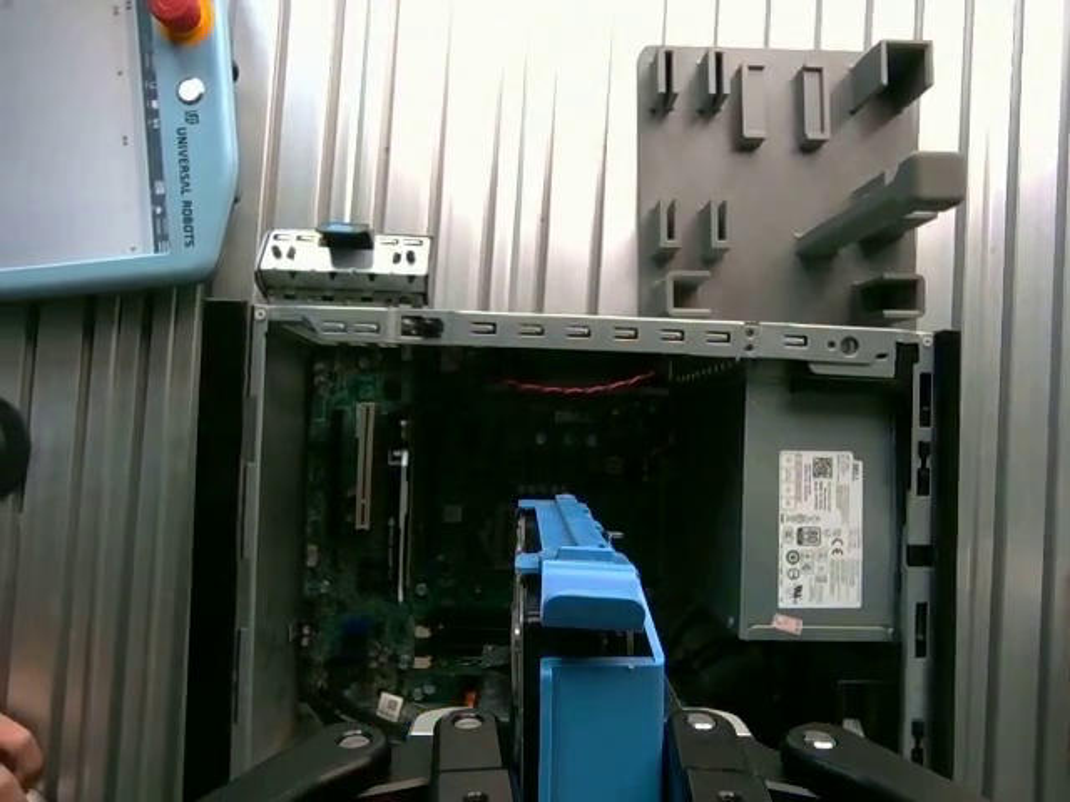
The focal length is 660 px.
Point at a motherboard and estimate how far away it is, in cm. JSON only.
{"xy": [437, 503], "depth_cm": 45.4}
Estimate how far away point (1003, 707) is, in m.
0.490
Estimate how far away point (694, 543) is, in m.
0.403
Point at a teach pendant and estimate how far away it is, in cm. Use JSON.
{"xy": [101, 136], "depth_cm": 43.7}
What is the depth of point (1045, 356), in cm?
49.8
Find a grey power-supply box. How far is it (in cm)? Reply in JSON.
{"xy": [820, 503], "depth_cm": 32.5}
